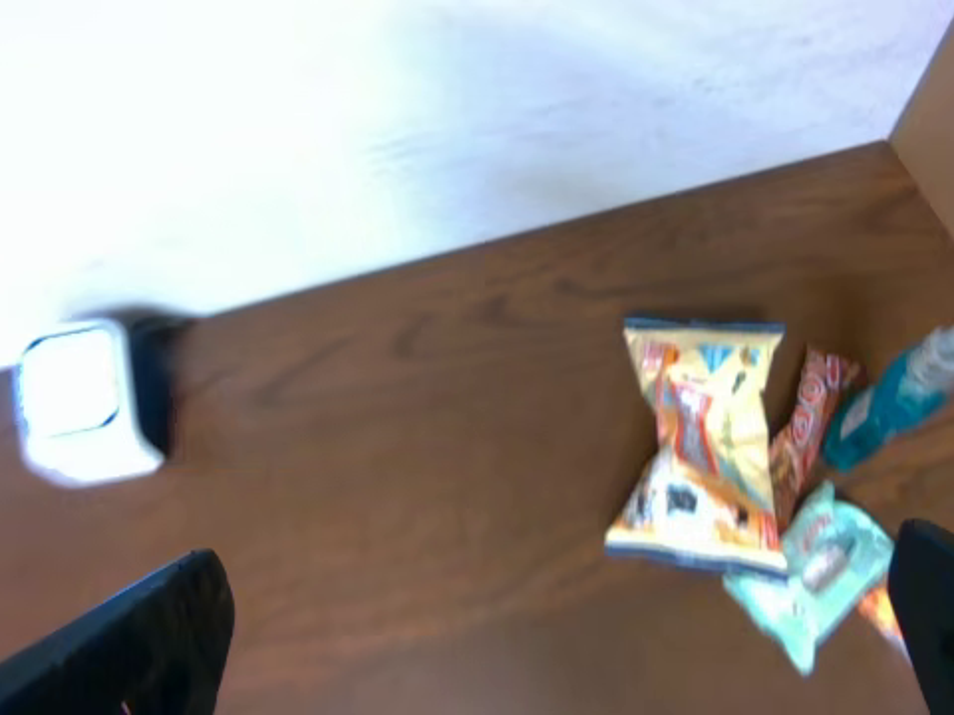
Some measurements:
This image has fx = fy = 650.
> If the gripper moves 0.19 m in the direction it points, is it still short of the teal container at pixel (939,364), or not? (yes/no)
Yes
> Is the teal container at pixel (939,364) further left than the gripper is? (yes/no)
No
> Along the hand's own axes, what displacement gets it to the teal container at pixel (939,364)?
Right: 0.250 m / down: 0.103 m / forward: 0.298 m
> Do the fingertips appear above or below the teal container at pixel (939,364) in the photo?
Below
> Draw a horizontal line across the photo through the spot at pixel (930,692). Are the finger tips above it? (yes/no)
Yes
